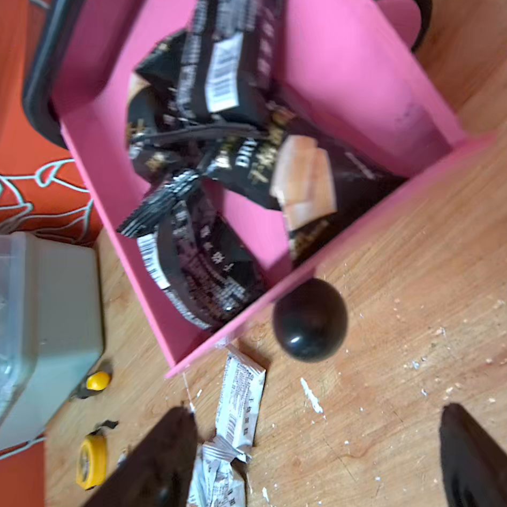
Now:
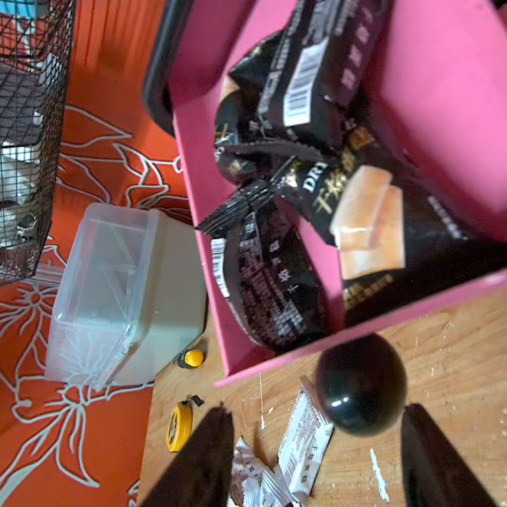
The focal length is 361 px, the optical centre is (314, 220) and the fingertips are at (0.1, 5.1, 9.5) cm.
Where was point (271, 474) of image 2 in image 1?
[212, 445]
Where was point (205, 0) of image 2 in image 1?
[94, 3]
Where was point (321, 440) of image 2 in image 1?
[256, 391]
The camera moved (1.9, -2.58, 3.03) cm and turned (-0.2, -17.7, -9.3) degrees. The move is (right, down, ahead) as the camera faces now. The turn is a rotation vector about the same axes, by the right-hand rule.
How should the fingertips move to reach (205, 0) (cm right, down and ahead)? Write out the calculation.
In image 1: (94, 3)
Lens distortion: small
With the camera's turn undone = (94, 3) rotated by (0.2, 17.7, 9.3) degrees = (258, 4)
Shift in x = 258 - 205 = 53 px
Pixels from centre = 258 - 314 = -56 px
Depth = (focal length * move right - pixels from centre * move ahead) / shift = (361 * 1.9 - (-56) * 3.03) / 53 = (685.9 - (-169.68)) / 53 = 855.58 / 53 = 16.1 cm
Right of the camera: about -4.9 cm
Down from the camera: about -9.1 cm
Offset = (right, down, depth) - fingertips = (-4.9, -9.1, 16.1) - (0.1, 5.1, 9.5) = (-5.0, -14.2, 6.6) cm
Is that point where the fingertips would close? no
